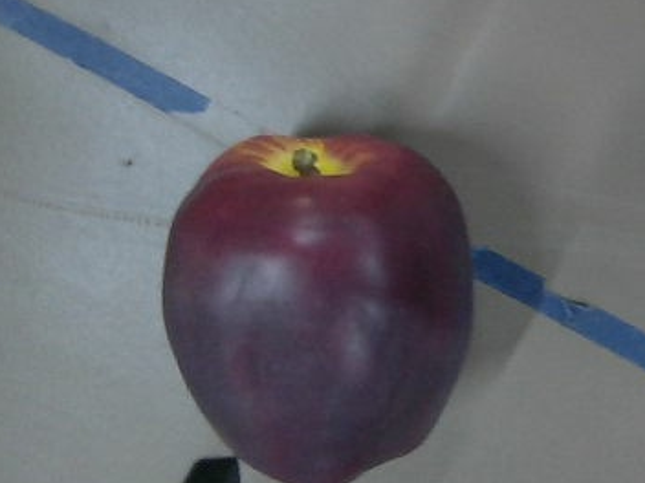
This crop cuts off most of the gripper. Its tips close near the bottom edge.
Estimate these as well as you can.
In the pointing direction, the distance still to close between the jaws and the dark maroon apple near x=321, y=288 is 3.1 centimetres.
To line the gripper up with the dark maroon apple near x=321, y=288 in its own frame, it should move 3.6 centimetres to the left and 2.7 centimetres up.
